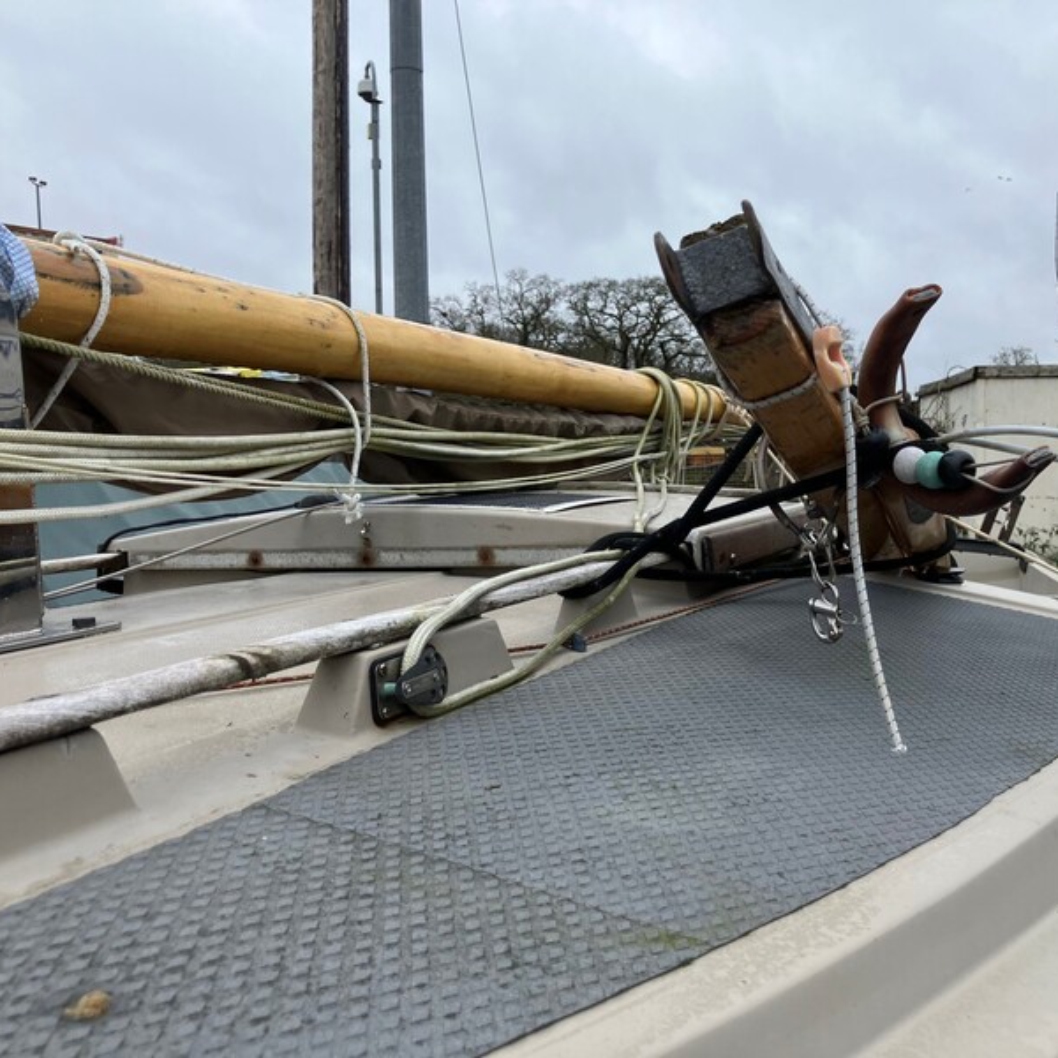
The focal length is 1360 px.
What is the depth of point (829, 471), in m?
1.468
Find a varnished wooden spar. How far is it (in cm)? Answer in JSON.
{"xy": [312, 339], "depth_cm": 183.3}
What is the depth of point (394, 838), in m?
1.062
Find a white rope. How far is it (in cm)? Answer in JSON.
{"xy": [859, 572], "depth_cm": 132.2}
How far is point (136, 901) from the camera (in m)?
0.979
